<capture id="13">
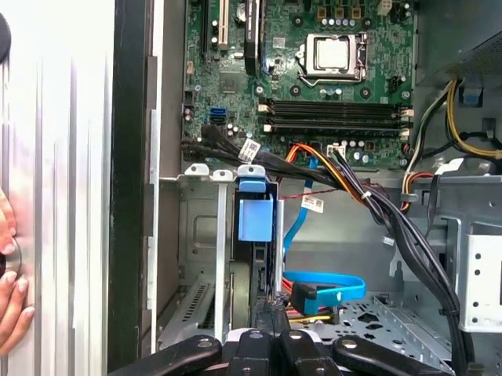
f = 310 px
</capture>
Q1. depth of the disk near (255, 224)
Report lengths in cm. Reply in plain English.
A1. About 19.6 cm from the camera.

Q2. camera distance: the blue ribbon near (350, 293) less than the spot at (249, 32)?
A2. Yep.

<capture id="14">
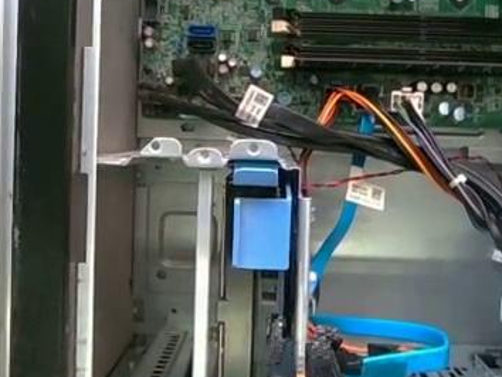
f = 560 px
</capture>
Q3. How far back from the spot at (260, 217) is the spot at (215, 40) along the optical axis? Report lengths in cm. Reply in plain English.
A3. 12.7 cm, approximately.

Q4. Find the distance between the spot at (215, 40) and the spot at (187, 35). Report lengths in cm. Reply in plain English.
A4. About 1.6 cm, straight-line.

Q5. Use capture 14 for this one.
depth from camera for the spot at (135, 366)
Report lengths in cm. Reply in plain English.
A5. It's 31.2 cm away.

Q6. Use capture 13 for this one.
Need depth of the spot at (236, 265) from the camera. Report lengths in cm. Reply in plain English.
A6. Depth: 20.1 cm.

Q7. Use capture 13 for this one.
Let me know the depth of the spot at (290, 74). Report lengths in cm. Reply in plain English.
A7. Estimated at 33.2 cm.

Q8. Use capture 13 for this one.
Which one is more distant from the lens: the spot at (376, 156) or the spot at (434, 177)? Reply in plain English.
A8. The more distant is the spot at (376, 156).

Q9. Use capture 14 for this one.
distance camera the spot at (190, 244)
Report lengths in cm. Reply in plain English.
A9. That's 36.5 cm.

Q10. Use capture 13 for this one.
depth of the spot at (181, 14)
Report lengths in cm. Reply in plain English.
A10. The camera is 32.4 cm from the spot at (181, 14).

